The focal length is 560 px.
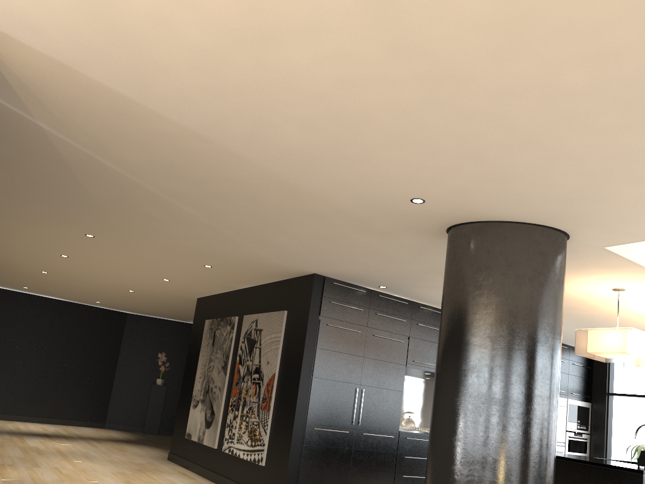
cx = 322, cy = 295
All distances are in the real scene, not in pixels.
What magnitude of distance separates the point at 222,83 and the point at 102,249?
4.66 meters

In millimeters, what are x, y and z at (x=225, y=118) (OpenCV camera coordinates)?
(-545, -991, 3112)

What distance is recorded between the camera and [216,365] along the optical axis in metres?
8.27

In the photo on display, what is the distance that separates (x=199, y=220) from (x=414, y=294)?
3071mm

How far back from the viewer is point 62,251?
7.27 meters

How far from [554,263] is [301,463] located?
11.8ft

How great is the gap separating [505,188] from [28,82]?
284 cm

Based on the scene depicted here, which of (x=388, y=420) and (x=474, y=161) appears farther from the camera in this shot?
(x=388, y=420)

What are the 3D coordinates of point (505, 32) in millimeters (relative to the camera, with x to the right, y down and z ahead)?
(703, -1009, 2136)

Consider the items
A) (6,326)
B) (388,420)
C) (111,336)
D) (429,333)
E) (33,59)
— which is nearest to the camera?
(33,59)

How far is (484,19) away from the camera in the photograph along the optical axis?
2082mm

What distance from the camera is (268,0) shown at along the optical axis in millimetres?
2137

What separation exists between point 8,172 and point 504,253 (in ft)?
13.0

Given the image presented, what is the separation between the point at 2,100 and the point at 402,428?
21.0 ft

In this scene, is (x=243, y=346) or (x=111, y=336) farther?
(x=111, y=336)

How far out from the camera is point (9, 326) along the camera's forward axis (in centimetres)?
1194

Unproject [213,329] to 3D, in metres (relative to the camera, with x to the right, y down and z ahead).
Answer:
(-1.71, 0.54, 8.68)

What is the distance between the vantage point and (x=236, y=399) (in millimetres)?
7490

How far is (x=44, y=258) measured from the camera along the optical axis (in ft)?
26.1

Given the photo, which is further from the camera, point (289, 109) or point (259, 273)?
point (259, 273)

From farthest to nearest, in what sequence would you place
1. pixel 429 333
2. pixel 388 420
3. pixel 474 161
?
pixel 429 333 > pixel 388 420 > pixel 474 161

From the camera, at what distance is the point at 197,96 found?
291cm

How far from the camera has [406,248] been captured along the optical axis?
5112 mm
